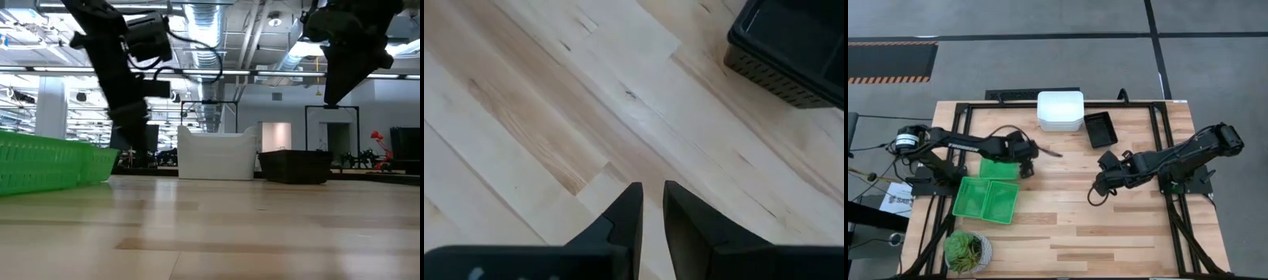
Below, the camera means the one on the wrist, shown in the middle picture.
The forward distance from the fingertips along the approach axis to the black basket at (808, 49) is 0.184 m.
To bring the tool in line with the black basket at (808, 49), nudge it right.
